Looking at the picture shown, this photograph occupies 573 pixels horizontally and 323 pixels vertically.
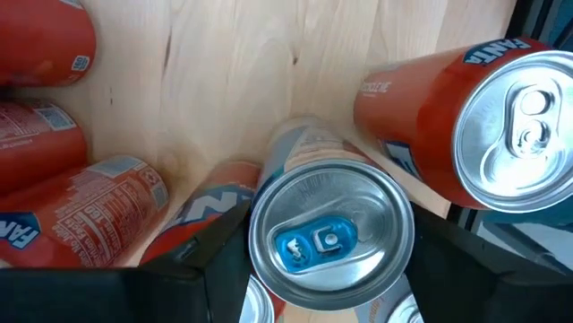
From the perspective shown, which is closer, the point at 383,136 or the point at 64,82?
the point at 383,136

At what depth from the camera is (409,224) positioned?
0.085 m

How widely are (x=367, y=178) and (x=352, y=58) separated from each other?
5.62 inches

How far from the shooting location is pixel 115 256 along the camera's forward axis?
0.144 metres

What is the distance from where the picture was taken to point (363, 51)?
0.199 metres

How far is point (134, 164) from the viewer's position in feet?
0.633

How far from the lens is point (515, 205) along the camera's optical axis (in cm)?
10.0

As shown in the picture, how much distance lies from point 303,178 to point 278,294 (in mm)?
36

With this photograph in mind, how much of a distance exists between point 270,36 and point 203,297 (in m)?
0.174

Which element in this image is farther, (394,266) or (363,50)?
(363,50)

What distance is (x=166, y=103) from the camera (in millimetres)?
205

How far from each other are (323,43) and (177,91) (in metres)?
0.107

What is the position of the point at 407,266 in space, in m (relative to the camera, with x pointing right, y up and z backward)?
(0.039, -0.033, -0.094)

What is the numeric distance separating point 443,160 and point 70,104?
23.6 centimetres

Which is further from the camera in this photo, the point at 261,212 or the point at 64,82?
the point at 64,82

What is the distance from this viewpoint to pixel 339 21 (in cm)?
19.4

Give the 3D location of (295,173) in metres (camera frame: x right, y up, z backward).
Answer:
(0.002, -0.003, -0.081)

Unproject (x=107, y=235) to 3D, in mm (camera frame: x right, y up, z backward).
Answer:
(-87, -34, -139)

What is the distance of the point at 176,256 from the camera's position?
6.5cm

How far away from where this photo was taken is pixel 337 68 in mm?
202

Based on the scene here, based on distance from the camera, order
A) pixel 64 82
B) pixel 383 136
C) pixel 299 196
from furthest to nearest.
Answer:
1. pixel 64 82
2. pixel 383 136
3. pixel 299 196

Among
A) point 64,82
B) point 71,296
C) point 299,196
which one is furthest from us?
point 64,82

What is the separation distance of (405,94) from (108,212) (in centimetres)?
15.2
